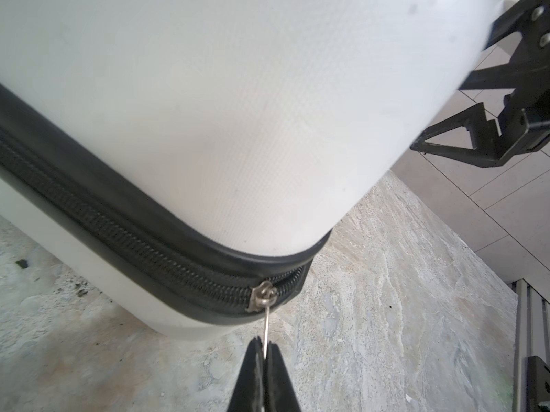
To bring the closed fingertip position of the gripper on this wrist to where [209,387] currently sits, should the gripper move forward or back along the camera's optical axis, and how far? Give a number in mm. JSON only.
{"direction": "forward", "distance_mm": 60}

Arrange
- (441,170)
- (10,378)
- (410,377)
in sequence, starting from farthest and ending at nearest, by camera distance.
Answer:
(441,170) → (410,377) → (10,378)

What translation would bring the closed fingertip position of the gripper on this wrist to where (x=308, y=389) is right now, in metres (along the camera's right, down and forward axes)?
(0.034, 0.084, 0.092)

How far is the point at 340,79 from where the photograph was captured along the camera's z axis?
0.050 metres

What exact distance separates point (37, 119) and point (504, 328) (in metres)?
0.570

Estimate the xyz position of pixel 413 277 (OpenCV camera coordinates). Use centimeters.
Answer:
(19.9, 9.8, 34.4)

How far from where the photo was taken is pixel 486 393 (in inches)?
10.87

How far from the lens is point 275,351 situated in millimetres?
77

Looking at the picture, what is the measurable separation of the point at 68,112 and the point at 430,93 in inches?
3.62

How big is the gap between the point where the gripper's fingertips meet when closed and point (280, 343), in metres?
0.117

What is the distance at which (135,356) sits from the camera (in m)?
0.142

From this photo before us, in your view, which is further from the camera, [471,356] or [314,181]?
[471,356]

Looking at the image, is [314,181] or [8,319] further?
[8,319]

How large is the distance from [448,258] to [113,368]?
1.651 ft

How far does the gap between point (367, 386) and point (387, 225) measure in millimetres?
237

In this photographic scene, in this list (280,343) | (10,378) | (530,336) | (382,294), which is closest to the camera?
(10,378)

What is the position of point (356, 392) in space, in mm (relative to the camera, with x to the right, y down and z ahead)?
(72, 156, 203)

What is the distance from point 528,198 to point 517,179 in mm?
42

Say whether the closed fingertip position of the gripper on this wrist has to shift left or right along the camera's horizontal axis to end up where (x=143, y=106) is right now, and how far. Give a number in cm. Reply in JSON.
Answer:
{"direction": "left", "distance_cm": 2.4}

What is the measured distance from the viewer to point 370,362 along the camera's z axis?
22.8 cm

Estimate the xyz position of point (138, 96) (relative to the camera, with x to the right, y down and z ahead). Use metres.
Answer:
(-0.033, -0.024, 0.054)

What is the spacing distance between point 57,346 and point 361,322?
10.22 inches

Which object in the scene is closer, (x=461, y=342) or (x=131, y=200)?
(x=131, y=200)

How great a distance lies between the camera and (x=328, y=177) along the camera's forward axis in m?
0.062

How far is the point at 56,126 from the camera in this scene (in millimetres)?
63

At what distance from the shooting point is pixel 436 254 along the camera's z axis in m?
0.415

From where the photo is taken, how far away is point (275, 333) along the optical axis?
19.7cm
